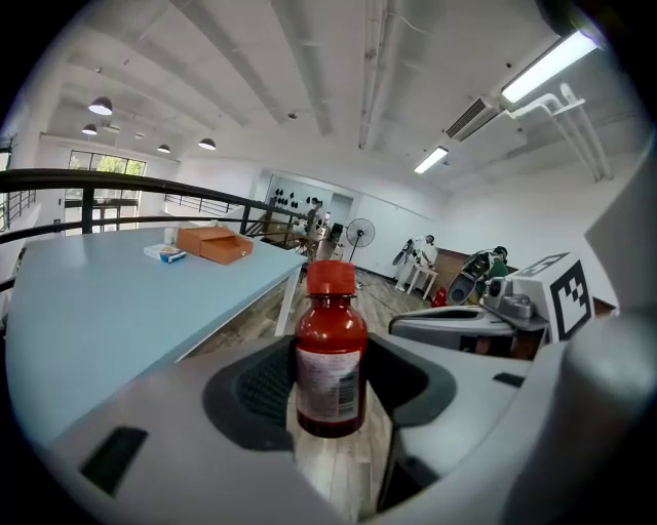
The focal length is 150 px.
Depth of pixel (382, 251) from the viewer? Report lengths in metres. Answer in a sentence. I'd say 4.4 metres.
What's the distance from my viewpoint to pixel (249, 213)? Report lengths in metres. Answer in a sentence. That's 1.6 metres.
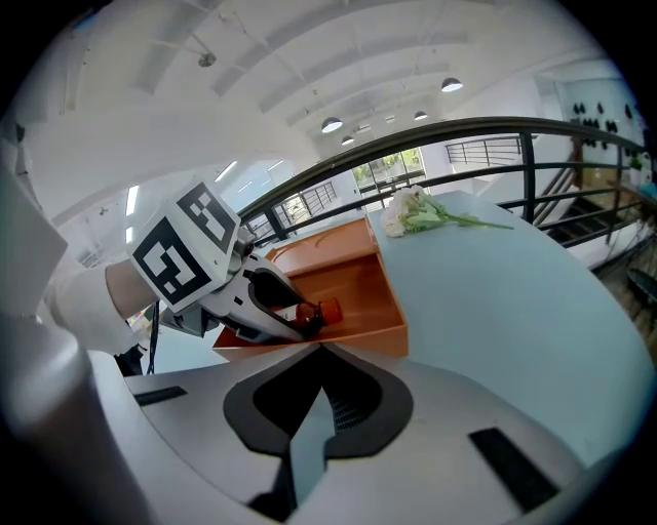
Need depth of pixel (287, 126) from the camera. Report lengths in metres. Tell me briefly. Roughly 3.4 metres from the viewpoint.
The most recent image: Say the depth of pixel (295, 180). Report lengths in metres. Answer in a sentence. The camera is 0.7 metres from pixel (295, 180).
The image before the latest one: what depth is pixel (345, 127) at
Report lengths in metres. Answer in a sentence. Its depth is about 3.3 metres.
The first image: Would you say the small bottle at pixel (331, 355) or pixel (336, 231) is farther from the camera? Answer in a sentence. Pixel (336, 231) is deeper.
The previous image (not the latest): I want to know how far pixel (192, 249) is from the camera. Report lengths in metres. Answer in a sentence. The depth is 0.5 metres.
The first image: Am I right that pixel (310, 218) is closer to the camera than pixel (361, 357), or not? No
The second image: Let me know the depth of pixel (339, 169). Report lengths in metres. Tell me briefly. Around 0.6 metres.
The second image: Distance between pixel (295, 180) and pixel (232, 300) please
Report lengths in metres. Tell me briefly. ~0.7 metres
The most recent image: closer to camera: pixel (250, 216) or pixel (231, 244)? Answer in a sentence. The closer one is pixel (231, 244).
